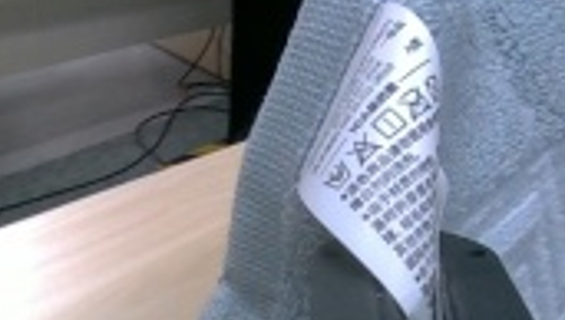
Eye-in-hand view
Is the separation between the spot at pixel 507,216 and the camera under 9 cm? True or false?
False.

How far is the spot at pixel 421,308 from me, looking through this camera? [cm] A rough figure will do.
I'd estimate 9 cm.

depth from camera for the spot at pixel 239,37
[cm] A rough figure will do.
The depth is 152 cm.

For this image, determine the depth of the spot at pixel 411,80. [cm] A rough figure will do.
It's 10 cm away.

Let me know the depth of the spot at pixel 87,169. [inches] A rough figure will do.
About 74 in from the camera.

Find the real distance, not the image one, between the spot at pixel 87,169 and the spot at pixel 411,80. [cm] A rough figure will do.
Looks like 186 cm.

